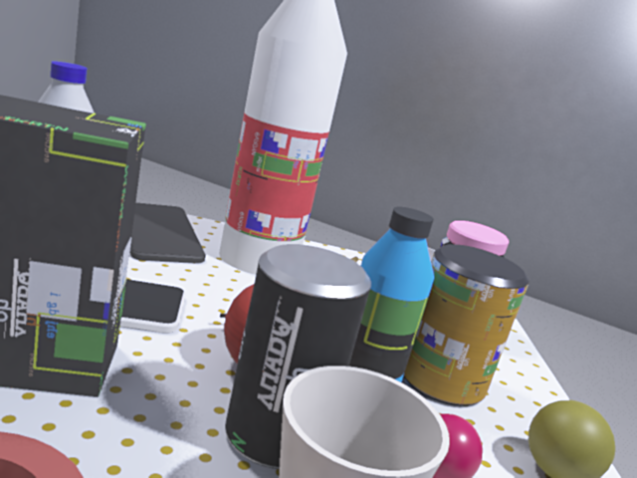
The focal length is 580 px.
(1) Next, the distance between the bottle located at [394, 294] and the phone located at [164, 235].
Solution: ~30.9 cm.
(2) Hey, which is nearer the camera, the bottle located at [394, 294] or the can located at [291, 338]?
Solution: The can.
(3) How far off is the phone located at [164, 235] from whoever took this picture?
Solution: ~62.7 cm.
(4) How far does the camera sit from the spot at [481, 361]?
Solution: ~44.0 cm.
(5) How much distance separates the camera from the spot at [400, 348]?
Solution: ~43.1 cm.
(6) Which is more close to camera, the spot at [404, 293] or the spot at [129, 439]?
Solution: The spot at [129, 439].
(7) Between the spot at [100, 301] and the spot at [324, 460], which is nearer the lens?
Solution: The spot at [324, 460].
(8) i need the depth for the spot at [107, 152]
Solution: ~31.7 cm.
